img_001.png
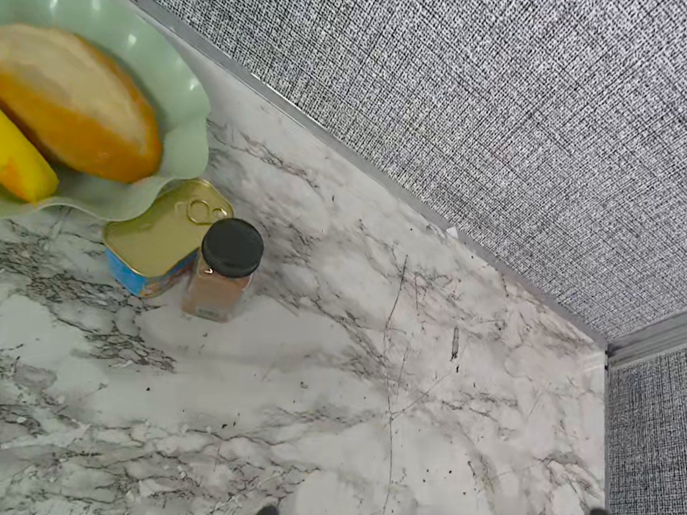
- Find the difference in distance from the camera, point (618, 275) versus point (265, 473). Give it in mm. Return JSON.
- {"estimate_mm": 219}
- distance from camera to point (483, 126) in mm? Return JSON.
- {"estimate_mm": 538}
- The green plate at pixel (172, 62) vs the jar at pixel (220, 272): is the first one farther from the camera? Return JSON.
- {"estimate": true}
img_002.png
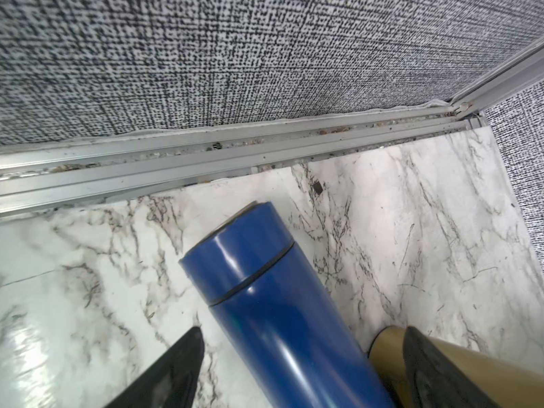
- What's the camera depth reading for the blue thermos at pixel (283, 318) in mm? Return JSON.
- {"estimate_mm": 120}
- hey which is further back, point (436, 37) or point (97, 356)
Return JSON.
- {"estimate": "point (436, 37)"}
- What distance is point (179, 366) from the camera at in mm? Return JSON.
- {"estimate_mm": 79}
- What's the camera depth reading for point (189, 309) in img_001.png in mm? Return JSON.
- {"estimate_mm": 406}
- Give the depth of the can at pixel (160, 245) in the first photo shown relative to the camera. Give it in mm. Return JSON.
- {"estimate_mm": 391}
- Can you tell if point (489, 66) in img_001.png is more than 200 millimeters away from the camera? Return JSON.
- {"estimate": true}
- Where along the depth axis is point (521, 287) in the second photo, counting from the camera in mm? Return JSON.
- {"estimate_mm": 282}
